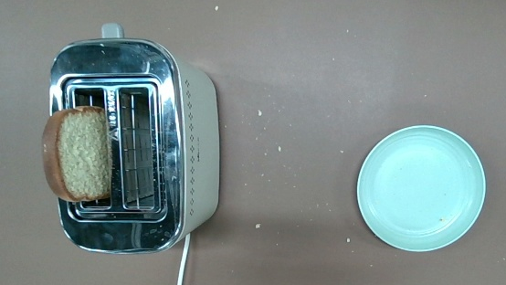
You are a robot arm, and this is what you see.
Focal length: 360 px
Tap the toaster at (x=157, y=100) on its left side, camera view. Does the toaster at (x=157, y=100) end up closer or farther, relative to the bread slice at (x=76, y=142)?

Farther

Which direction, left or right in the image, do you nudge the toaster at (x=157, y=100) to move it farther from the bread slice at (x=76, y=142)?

Right

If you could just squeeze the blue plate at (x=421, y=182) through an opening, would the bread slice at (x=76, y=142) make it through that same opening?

Yes

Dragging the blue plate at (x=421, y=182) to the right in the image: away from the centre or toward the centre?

Away from the centre

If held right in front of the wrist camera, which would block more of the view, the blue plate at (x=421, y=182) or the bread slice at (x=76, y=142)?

The blue plate

